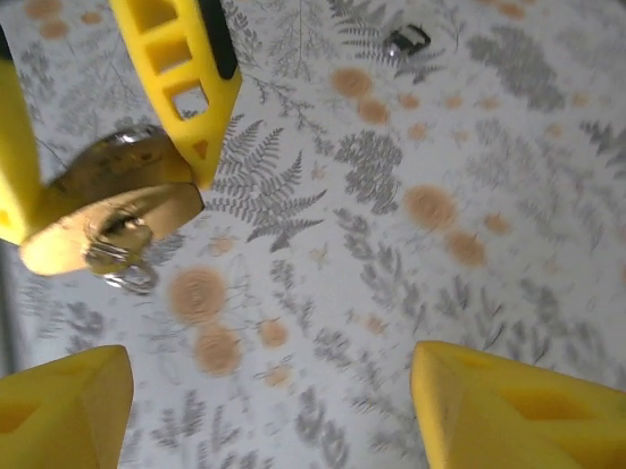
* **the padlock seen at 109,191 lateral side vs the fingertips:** left
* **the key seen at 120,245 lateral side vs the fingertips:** left
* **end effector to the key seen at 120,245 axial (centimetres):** 3.0
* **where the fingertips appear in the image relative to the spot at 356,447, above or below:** above
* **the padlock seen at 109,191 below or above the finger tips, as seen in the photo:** above
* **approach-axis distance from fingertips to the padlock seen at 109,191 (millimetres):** 34
